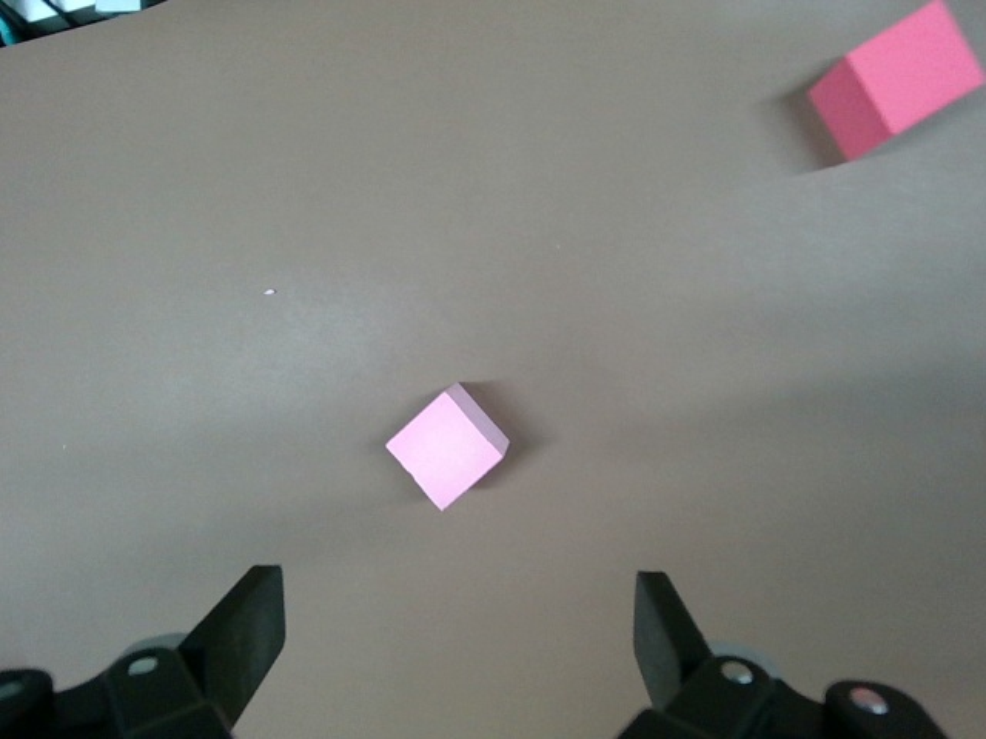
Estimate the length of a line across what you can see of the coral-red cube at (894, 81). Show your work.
Actual span ≈ 6.0 cm
Edges: (869, 40), (918, 122)
Span in pixels = √((918 - 869)² + (122 - 40)²) = 96 px
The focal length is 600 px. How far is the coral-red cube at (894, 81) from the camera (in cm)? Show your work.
Depth = focal length × actual span / span in pixels = 600 × 6.0 / 96 = 37.5 cm
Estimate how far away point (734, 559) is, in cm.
46.5
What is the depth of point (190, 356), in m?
0.499
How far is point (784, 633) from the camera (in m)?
0.466
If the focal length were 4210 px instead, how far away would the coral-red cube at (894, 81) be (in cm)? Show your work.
Depth = focal length × actual span / span in pixels = 4210 × 6.0 / 96 = 263.1 cm
